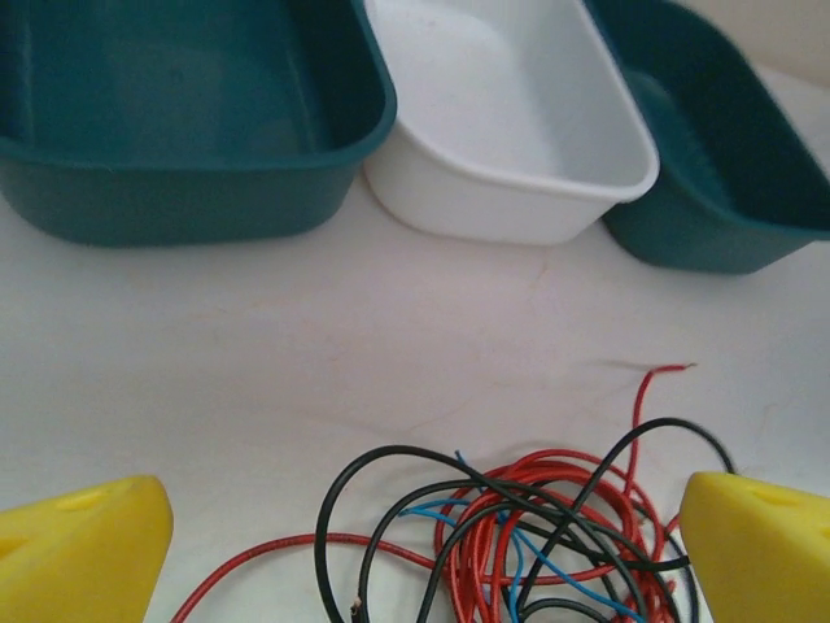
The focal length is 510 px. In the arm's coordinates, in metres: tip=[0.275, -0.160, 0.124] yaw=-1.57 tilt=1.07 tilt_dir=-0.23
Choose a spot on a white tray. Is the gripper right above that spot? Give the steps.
White tray: pixel (520, 139)
Going straight down, the gripper lands at: (314, 562)
Gap right in the picture ≈ 0.116 m
Gap up in the picture ≈ 0.269 m
Picture right, in the arm's axes = (cos(yaw), sin(yaw)) = (cos(-1.57), sin(-1.57)) = (0.001, -1.000)
Picture up, in the arm's axes = (-sin(yaw), cos(yaw)) = (1.000, 0.001)
Move = gap right · picture right + gap up · picture up = 0.116 · (0.001, -1.000) + 0.269 · (1.000, 0.001) = (0.269, -0.116) m
New position = tip + move = (0.275, -0.160) + (0.269, -0.116) = (0.544, -0.276) m
Distance to move = √(0.269² + (-0.116)²) = 0.293 m
Lined up (within 0.02 m)? 0.293 ≥ 0.02, so no
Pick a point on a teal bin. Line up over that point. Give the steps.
Teal bin: pixel (162, 122)
Going straight down, the gripper lands at: (314, 562)
Gap right in the picture ≈ -0.094 m
Gap up in the picture ≈ 0.192 m
Picture right, in the arm's axes = (cos(yaw), sin(yaw)) = (cos(-1.57), sin(-1.57)) = (0.001, -1.000)
Picture up, in the arm's axes = (-sin(yaw), cos(yaw)) = (1.000, 0.001)
Move = gap right · picture right + gap up · picture up = -0.094 · (0.001, -1.000) + 0.192 · (1.000, 0.001) = (0.192, 0.094) m
New position = tip + move = (0.275, -0.160) + (0.192, 0.094) = (0.467, -0.066) m
Distance to move = √(0.192² + 0.094²) = 0.214 m
Lined up already (within 0.02 m)? 0.214 ≥ 0.02, so no
